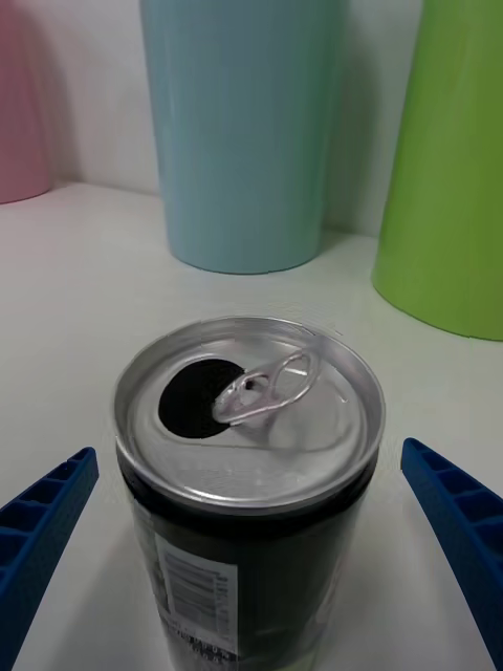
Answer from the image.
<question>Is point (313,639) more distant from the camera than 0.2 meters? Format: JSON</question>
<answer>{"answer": false}</answer>
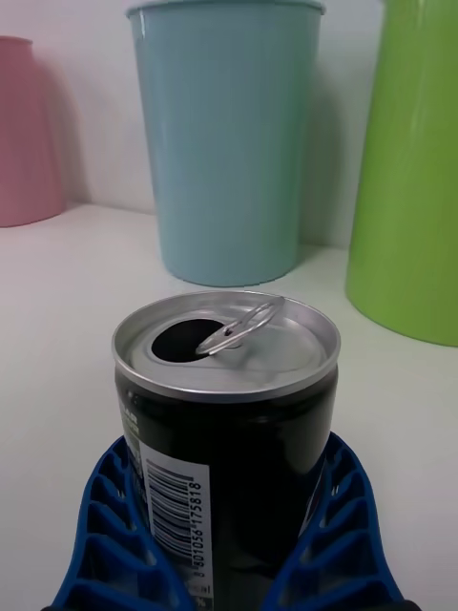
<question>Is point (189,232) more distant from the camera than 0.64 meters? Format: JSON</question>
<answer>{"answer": false}</answer>
